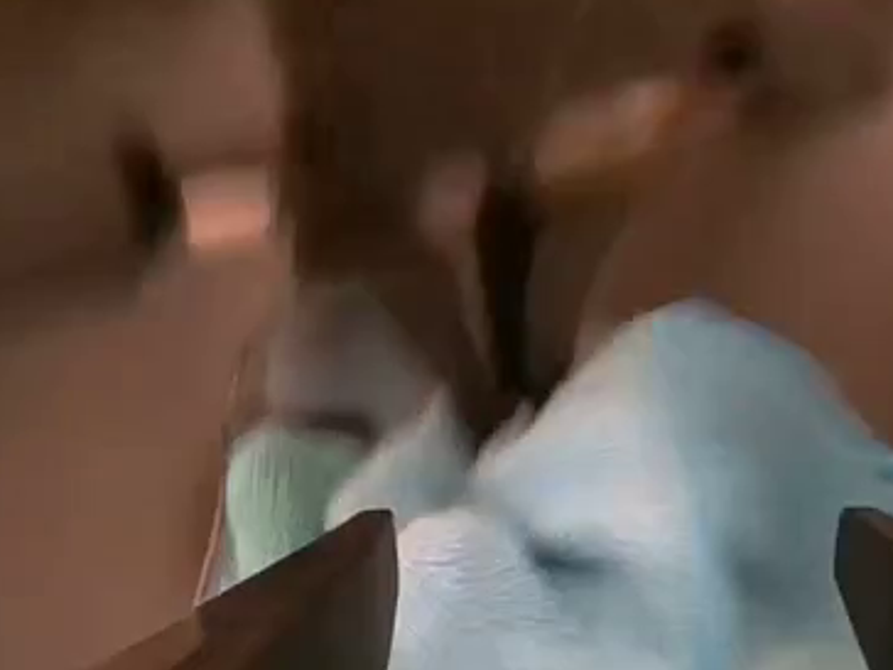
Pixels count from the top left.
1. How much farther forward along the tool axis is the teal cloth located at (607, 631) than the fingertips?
Roughly 2.8 centimetres.
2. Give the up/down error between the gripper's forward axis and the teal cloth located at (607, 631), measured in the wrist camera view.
3.2 centimetres down.
